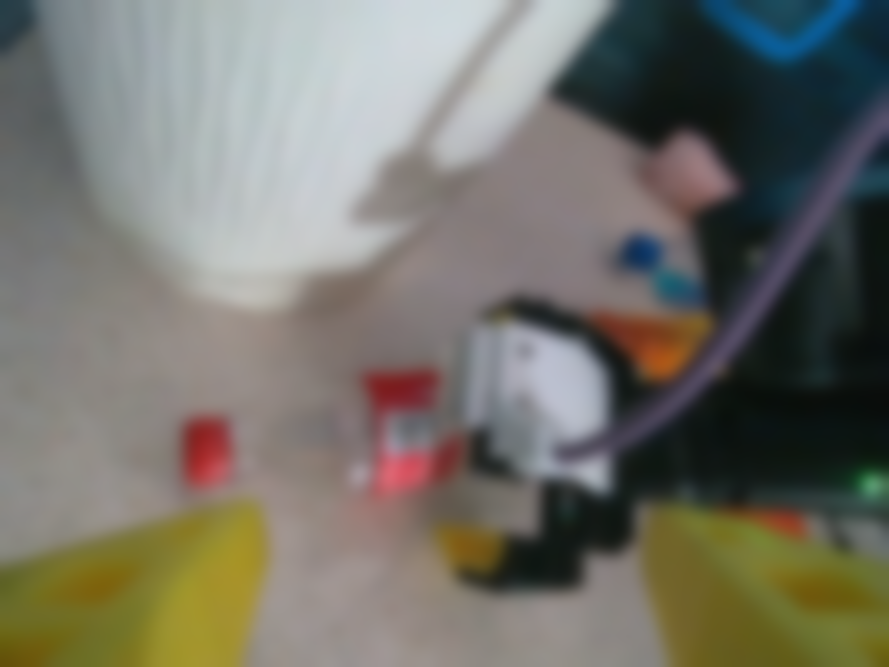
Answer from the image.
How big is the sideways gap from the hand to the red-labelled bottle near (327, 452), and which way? Left 60 mm
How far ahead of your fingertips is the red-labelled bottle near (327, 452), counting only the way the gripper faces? 135 mm
